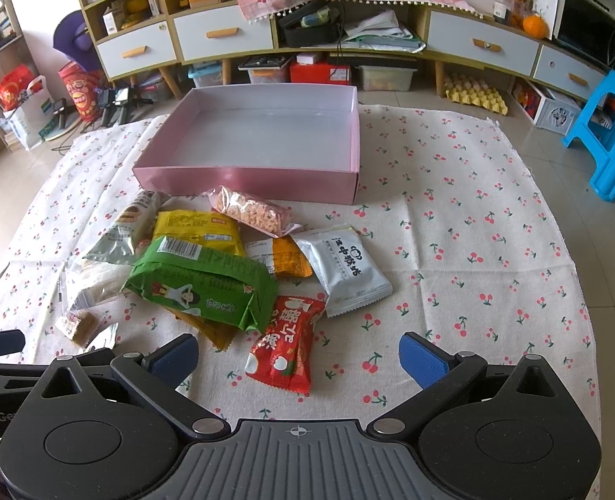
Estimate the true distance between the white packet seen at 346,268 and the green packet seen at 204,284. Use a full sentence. From the white packet seen at 346,268 to the green packet seen at 204,284 it is 11.4 cm.
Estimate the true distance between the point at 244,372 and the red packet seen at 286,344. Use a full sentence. From the point at 244,372 to the red packet seen at 286,344 it is 4.2 cm.
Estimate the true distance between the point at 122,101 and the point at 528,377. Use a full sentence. From the point at 122,101 to the point at 528,377 it is 141.6 cm.
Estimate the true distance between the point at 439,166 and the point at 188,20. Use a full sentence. From the point at 439,166 to the point at 188,20 it is 102.9 cm.
